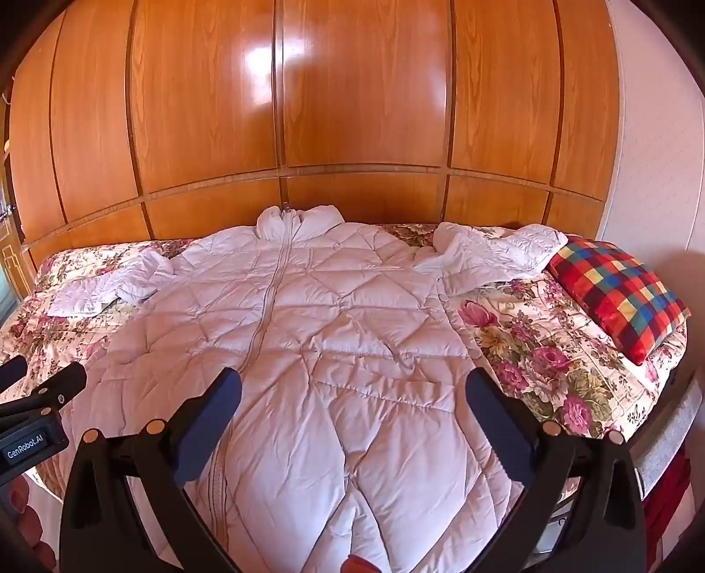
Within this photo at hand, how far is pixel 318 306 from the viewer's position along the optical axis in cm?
32.0

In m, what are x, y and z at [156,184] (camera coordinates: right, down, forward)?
(-0.411, -0.235, 0.432)

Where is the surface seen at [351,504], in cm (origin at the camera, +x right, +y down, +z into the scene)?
(0.1, 14.8, 14.9)

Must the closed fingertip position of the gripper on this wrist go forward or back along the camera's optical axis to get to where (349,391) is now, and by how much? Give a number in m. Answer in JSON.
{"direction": "forward", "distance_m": 0.103}

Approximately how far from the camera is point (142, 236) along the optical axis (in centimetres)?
52.5

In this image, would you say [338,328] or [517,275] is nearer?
[338,328]

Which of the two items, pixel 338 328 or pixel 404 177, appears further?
pixel 404 177

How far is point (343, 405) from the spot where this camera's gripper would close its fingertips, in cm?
10.8

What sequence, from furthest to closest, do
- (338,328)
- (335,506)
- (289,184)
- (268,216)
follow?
(289,184) → (268,216) → (338,328) → (335,506)

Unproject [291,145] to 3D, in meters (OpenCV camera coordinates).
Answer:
(-0.112, -0.286, 0.455)

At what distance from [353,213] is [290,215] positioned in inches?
8.06

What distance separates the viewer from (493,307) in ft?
1.270

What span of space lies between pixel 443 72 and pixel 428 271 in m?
0.442

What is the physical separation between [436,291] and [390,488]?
272 millimetres

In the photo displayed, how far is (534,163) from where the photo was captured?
0.580 meters

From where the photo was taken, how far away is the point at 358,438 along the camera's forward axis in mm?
192

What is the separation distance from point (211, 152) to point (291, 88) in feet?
0.637

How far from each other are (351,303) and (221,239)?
0.221 metres

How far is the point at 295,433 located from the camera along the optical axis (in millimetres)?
194

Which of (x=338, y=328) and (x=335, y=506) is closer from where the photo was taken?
(x=335, y=506)

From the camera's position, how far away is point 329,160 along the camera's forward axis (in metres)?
0.492

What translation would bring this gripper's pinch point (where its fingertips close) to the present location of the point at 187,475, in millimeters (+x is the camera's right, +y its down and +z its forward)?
(-52, 20, -71)

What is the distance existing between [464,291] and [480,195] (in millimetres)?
376

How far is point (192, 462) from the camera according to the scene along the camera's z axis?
0.063 meters

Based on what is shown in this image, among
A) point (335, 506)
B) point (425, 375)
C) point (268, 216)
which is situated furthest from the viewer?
point (268, 216)

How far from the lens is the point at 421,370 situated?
0.251m

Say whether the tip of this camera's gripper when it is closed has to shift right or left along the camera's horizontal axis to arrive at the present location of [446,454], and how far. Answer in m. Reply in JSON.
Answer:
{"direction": "right", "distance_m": 0.074}
